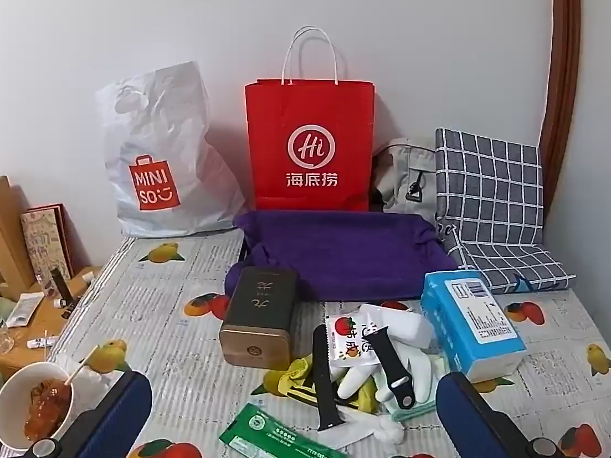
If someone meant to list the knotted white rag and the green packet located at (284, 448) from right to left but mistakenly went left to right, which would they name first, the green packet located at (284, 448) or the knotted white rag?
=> The green packet.
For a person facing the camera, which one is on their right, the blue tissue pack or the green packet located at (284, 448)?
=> The green packet.
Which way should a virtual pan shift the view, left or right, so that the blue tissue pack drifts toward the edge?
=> Left.
